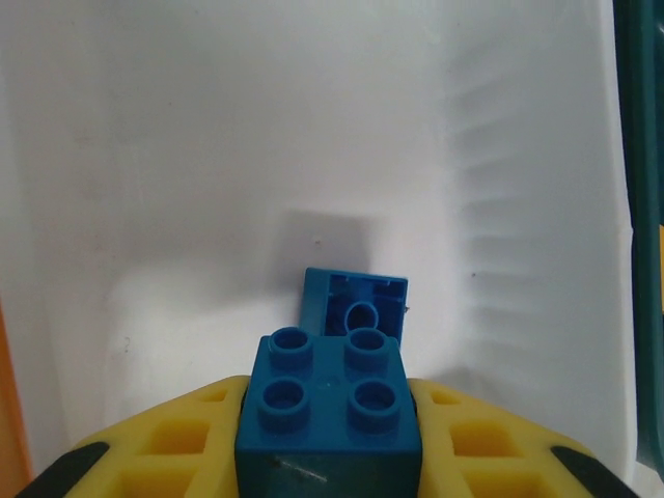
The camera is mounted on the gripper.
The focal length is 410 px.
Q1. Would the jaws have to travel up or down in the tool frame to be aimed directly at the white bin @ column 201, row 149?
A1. up

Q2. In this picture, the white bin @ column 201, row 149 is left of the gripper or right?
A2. left

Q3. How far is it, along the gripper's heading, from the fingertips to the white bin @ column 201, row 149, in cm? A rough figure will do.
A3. 7 centimetres

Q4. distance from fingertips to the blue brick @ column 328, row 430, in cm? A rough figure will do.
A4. 3 centimetres

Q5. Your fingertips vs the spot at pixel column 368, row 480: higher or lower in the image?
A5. higher

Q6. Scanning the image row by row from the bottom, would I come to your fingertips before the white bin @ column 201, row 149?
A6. yes

